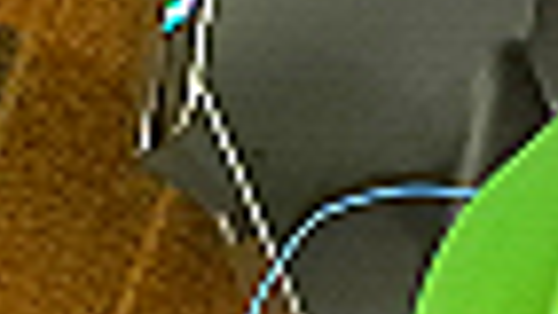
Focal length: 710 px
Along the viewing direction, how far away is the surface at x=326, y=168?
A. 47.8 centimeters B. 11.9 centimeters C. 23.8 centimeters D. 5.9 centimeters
A. 47.8 centimeters
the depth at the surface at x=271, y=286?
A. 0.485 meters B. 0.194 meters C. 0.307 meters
A. 0.485 meters
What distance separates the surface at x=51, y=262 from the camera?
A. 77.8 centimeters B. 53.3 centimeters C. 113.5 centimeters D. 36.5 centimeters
A. 77.8 centimeters
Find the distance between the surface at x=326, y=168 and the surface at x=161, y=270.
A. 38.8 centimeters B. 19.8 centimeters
A. 38.8 centimeters
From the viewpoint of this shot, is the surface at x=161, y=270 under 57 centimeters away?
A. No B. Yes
A. No
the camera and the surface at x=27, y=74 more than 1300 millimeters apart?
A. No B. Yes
A. No
